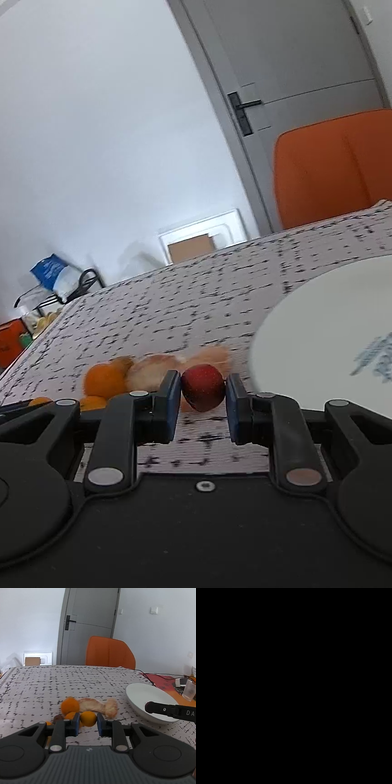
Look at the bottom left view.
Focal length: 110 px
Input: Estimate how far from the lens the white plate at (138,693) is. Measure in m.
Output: About 0.37 m.
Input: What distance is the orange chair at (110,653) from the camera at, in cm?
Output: About 90 cm from the camera.
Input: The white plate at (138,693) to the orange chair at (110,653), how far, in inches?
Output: I'd say 24 in.
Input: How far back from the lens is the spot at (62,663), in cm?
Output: Looks like 169 cm.
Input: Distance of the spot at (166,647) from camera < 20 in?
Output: no
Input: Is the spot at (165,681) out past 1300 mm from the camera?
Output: no
